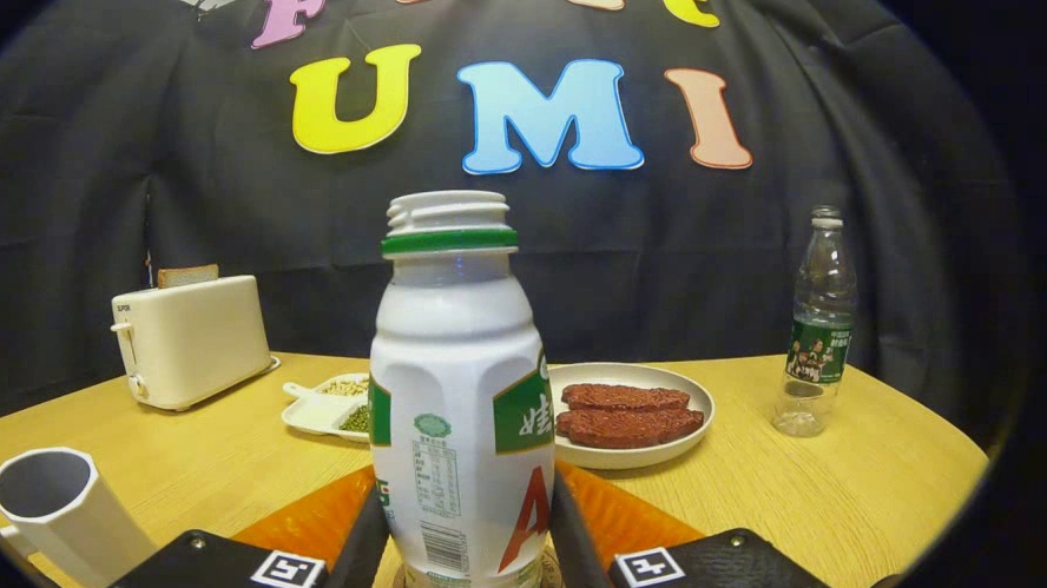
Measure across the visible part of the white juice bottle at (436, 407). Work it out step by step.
True span ≈ 5.1 cm
Endpoints: (372, 410), (551, 402)
Span in the image = sqrt((551 - 372)^2 + (410 - 402)^2) = 179 px
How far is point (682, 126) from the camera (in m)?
0.626
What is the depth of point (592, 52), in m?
0.625
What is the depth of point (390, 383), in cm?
10.0
